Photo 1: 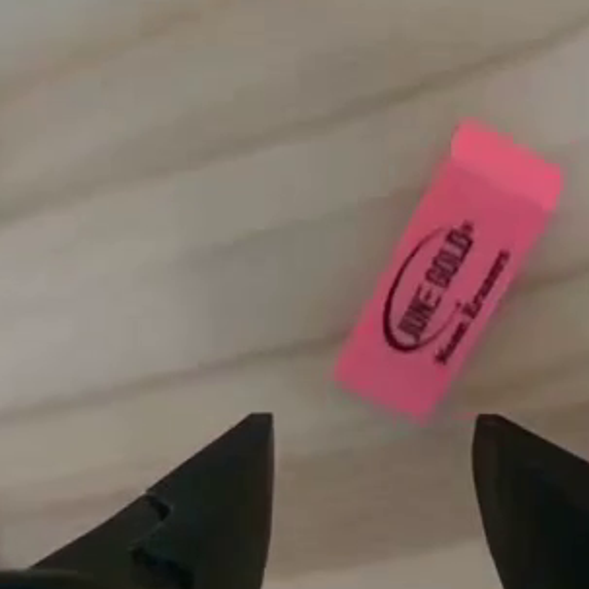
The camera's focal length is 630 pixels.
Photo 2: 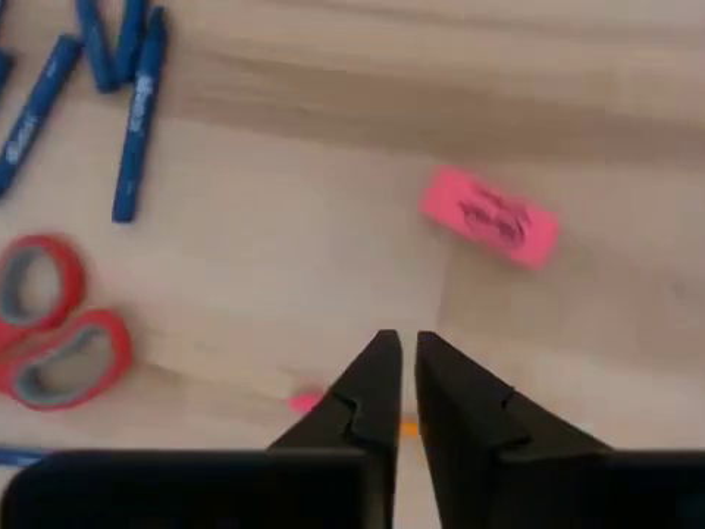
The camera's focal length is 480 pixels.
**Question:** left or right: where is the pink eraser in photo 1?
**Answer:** right

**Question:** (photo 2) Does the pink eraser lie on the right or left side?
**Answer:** right

